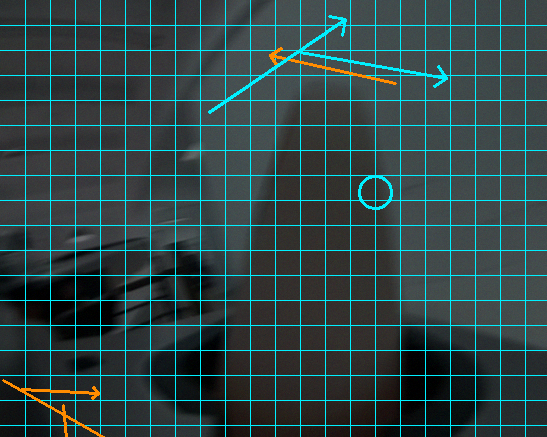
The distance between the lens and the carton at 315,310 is 2.9 inches.
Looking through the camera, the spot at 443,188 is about 14.7 inches away.
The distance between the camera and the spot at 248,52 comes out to 30.1 inches.
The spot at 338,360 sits 2.4 inches from the camera.
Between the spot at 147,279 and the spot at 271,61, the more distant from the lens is the spot at 147,279.
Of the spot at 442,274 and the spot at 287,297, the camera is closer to the spot at 287,297.
